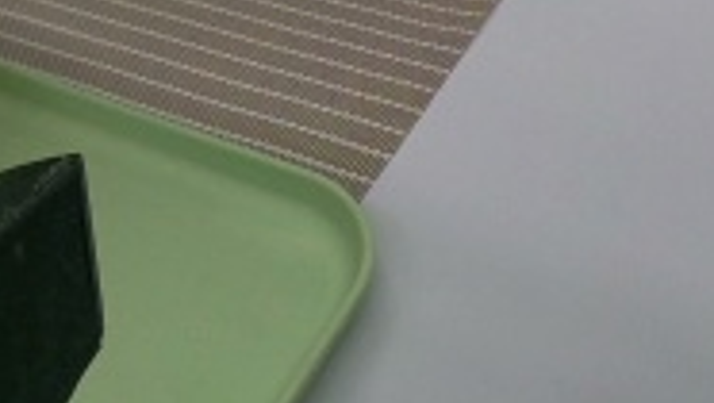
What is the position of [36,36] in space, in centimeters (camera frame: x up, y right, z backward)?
(6.4, -12.3, -32.5)

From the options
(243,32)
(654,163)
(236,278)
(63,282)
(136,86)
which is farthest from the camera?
(243,32)

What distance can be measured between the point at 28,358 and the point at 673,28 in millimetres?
296

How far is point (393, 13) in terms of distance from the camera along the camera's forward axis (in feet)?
1.086

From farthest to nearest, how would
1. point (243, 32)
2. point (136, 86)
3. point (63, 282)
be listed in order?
point (243, 32)
point (136, 86)
point (63, 282)

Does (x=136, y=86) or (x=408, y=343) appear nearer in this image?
(x=408, y=343)

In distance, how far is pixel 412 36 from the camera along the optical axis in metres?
0.320

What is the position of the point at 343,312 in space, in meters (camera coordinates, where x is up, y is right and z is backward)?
(-0.028, -0.003, -0.215)

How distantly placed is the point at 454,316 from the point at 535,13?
0.153 m

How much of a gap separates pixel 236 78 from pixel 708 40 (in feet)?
0.596

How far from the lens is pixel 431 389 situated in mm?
214

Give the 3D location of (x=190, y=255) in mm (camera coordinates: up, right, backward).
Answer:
(-15, -47, -244)

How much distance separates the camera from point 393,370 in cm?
21.8

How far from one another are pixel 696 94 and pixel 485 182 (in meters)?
0.092

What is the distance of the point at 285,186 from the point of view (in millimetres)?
253

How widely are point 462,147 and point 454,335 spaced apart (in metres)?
0.074

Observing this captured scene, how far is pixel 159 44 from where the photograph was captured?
32.1 centimetres

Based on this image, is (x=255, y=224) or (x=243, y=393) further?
(x=255, y=224)

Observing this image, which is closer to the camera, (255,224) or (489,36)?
(255,224)

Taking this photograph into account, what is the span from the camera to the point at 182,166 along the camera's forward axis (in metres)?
0.267

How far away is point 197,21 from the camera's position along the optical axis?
33.2cm

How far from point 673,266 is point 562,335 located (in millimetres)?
43

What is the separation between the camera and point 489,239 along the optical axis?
0.247 metres
